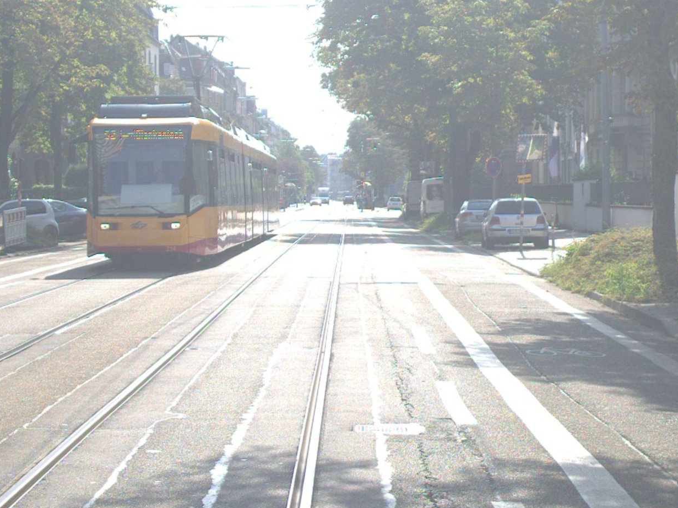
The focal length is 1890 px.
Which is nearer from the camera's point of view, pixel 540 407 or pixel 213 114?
pixel 540 407

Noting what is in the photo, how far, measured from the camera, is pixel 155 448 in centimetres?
1100

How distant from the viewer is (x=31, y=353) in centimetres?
1755

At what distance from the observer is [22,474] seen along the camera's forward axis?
10.0 m

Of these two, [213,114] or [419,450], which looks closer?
[419,450]

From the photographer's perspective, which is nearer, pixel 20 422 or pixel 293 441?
pixel 293 441

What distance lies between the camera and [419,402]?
44.3 ft

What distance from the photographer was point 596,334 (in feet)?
67.1

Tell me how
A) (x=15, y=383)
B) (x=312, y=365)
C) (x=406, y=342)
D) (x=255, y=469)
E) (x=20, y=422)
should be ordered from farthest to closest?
(x=406, y=342) > (x=312, y=365) > (x=15, y=383) > (x=20, y=422) > (x=255, y=469)

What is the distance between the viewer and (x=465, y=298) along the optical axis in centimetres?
2610

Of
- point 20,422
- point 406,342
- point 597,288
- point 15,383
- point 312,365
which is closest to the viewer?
point 20,422

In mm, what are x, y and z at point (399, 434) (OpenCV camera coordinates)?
(374, 1111, 11683)

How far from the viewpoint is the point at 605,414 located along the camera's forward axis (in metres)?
13.0

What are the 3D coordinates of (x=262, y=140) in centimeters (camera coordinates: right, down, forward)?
(-201, -300, 5011)

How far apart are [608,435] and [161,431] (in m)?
2.83

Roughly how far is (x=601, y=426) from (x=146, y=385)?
3.93 metres

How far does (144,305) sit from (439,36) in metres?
50.0

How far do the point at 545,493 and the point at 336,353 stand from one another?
857 cm

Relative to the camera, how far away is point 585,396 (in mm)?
14296

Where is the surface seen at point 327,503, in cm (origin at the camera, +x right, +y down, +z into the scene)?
(-6, 121, 920)

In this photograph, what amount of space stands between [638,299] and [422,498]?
56.8 ft

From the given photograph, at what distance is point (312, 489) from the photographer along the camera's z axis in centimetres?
980

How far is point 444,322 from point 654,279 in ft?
20.3
